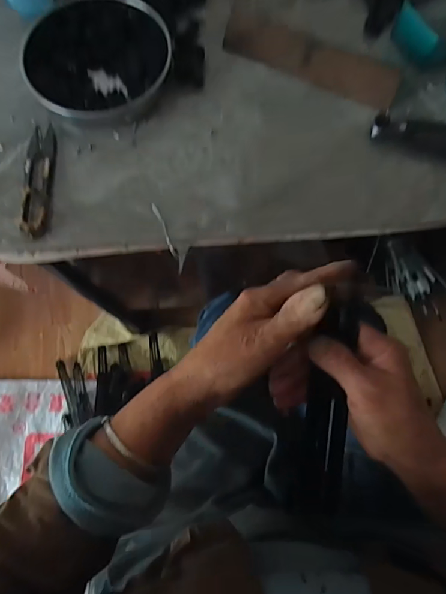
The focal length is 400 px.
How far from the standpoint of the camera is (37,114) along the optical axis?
0.41 meters

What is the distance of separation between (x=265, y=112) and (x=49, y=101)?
0.679 ft

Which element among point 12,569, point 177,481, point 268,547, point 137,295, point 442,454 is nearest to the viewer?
point 12,569

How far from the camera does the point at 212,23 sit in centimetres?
42.6

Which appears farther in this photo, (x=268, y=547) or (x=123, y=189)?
(x=123, y=189)

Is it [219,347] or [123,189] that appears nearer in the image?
[219,347]

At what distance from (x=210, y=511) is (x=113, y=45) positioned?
502 millimetres

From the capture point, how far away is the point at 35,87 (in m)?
0.39

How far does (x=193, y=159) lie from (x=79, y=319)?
91.7 cm

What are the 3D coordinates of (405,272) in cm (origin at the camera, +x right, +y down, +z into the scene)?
(52.1, -7.0, 111.4)

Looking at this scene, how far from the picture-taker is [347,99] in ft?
1.31

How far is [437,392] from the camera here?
1068 millimetres

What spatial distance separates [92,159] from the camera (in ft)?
1.28

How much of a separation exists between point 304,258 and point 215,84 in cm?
77.3

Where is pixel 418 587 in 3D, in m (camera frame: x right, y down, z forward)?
(0.123, 0.184, 0.244)

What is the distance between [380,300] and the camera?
114.0cm

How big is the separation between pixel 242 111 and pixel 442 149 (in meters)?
0.20

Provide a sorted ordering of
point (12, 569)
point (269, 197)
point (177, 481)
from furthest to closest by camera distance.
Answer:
point (177, 481) > point (269, 197) > point (12, 569)

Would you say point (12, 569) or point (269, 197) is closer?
point (12, 569)

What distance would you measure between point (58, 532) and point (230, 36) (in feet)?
1.50

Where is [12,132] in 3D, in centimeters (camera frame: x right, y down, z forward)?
(-20.7, -16.2, 40.4)

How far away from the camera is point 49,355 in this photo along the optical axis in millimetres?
1146

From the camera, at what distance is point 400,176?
1.234ft
